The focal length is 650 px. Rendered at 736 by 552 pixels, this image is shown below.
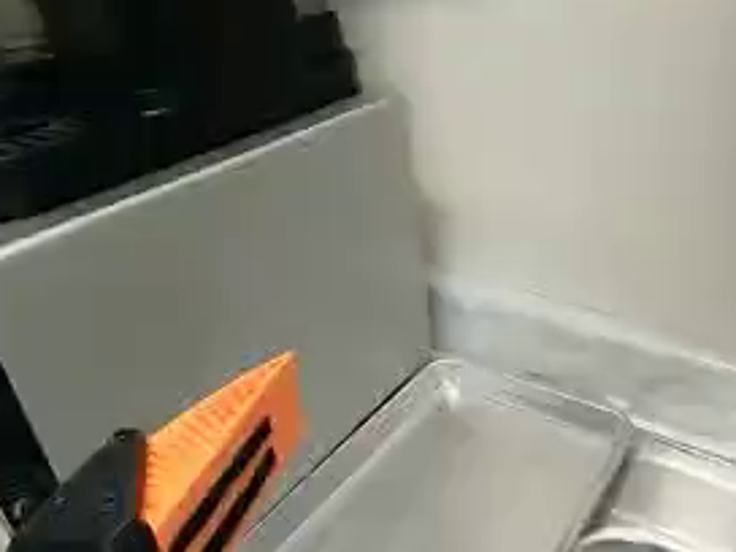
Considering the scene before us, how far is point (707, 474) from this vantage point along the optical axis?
1.795 ft

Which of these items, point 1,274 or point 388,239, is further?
point 388,239

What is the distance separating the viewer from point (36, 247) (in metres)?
0.390

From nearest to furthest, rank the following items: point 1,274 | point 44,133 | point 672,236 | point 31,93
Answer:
point 1,274, point 44,133, point 31,93, point 672,236

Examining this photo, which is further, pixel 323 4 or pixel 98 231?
pixel 323 4

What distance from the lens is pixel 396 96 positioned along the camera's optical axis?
573mm

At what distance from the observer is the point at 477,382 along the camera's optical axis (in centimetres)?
70.0

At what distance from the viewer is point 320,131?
516 mm

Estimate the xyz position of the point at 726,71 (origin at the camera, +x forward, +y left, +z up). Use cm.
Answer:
(44.0, -27.2, 15.7)

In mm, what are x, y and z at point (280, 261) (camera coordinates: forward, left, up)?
(521, 61, 12)

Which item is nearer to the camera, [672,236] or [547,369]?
[672,236]

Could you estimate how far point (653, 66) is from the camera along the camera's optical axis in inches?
18.80

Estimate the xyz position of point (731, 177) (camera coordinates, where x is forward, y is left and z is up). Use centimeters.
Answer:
(47.5, -29.5, 7.9)

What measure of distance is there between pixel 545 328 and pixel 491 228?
11.9 centimetres

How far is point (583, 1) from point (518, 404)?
402 mm

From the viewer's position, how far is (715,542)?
1.617ft

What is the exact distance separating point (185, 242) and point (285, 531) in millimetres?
273

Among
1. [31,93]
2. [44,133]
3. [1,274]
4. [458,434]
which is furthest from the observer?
[458,434]

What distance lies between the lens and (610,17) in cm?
48.3

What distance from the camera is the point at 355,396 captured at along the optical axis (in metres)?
0.635

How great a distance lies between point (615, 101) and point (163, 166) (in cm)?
34.5

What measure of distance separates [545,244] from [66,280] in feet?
1.317

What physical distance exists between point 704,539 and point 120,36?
0.560 meters
